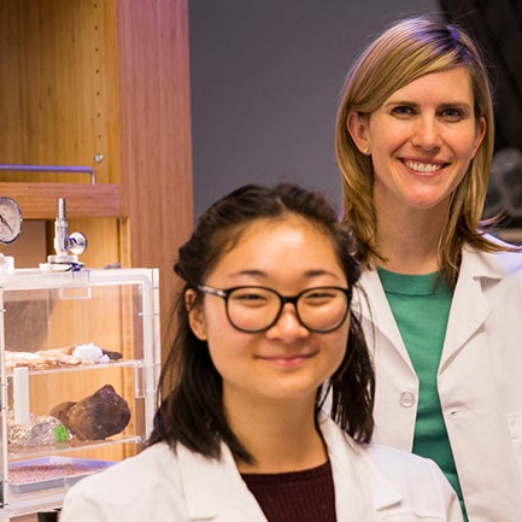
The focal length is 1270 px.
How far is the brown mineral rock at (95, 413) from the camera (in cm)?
294.1
